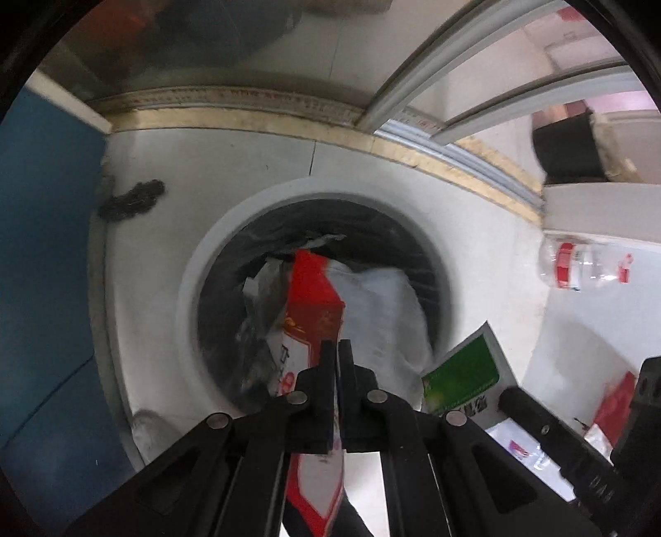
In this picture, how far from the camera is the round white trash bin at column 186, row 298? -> That's 17.8 centimeters.
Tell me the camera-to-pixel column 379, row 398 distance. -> Its depth is about 7.8 centimeters.
